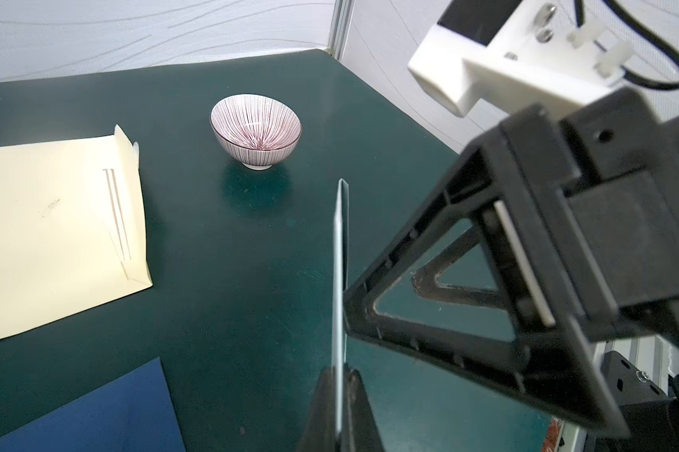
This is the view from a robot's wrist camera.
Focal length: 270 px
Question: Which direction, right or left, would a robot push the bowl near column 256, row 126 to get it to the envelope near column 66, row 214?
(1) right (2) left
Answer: 2

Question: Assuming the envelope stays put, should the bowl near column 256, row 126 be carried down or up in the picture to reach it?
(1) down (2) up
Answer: 1

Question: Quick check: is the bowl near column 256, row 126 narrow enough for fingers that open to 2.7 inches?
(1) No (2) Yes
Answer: 1

